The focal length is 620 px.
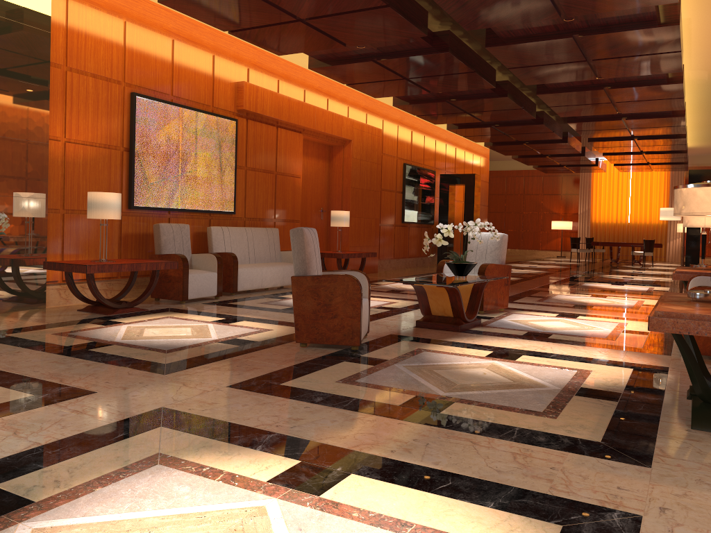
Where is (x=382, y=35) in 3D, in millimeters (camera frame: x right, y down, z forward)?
(320, -2466, 7357)

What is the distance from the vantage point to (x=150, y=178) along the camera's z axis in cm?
793

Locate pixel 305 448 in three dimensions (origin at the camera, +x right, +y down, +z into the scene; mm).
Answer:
(-217, 904, 2688)

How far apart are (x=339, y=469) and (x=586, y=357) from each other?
307 centimetres

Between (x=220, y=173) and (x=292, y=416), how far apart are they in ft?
21.3

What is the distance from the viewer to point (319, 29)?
7.28 metres

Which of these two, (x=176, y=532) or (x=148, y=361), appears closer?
(x=176, y=532)

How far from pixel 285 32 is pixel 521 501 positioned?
20.8 feet

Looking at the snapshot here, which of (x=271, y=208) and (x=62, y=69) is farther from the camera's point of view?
(x=271, y=208)

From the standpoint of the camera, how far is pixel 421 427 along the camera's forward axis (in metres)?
3.02

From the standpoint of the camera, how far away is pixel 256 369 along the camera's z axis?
414 cm

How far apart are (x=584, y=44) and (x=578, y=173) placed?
19608mm

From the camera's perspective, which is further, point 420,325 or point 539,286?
point 539,286

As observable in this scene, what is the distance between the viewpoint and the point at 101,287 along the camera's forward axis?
7.45 m

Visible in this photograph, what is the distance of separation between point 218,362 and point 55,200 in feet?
12.1

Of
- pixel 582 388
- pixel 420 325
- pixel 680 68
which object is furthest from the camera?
pixel 680 68

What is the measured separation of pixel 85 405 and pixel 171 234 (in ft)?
15.4

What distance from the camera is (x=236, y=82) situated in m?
9.42

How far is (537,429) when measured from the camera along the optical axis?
3.04 m

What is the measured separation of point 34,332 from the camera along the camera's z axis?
528 cm

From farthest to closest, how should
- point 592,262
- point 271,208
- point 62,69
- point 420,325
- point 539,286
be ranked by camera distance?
point 592,262
point 539,286
point 271,208
point 62,69
point 420,325

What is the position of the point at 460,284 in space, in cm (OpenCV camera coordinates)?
(95, 38, 557)

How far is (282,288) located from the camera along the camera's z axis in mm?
9600
